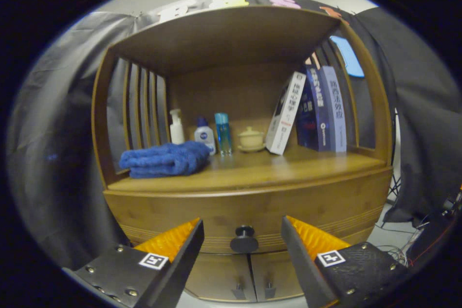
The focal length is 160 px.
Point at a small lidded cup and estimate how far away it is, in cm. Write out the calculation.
Location: (251, 138)
Opposite edges: (239, 139), (263, 139)
Size in pixels = 263 - 239 = 24 px
Real size ≈ 6.9 cm
Distance = focal length * real size / size in pixels = 160 * 6.9 / 24 = 46.0 cm
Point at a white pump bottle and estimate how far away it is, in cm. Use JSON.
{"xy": [176, 127], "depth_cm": 47.6}
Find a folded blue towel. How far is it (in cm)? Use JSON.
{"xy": [165, 159], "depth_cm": 26.6}
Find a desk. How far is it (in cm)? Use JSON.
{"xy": [298, 165], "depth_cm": 27.3}
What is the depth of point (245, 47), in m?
0.358
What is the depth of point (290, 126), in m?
0.366
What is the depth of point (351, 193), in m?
0.203
